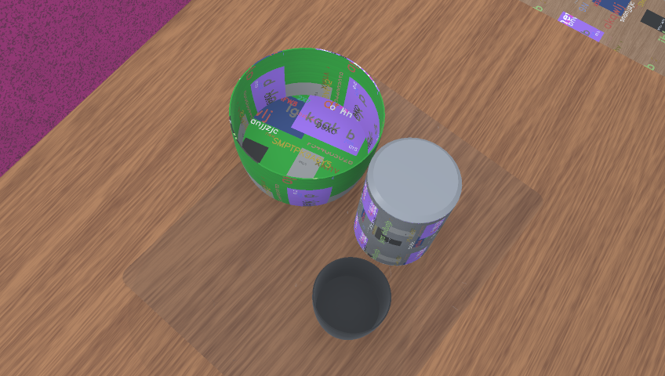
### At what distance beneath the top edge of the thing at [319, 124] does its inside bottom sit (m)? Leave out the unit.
0.07

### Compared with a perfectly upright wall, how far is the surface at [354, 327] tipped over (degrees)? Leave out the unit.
90

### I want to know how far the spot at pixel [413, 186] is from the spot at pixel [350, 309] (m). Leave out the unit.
0.13

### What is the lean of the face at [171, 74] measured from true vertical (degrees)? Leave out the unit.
90

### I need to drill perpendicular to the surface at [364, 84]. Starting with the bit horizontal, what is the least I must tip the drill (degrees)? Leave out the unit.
2

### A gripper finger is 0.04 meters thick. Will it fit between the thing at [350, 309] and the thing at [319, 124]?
Yes

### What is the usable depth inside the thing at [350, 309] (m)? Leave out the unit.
0.04

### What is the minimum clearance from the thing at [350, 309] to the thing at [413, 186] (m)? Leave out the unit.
0.02

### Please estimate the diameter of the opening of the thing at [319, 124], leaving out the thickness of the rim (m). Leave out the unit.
0.14

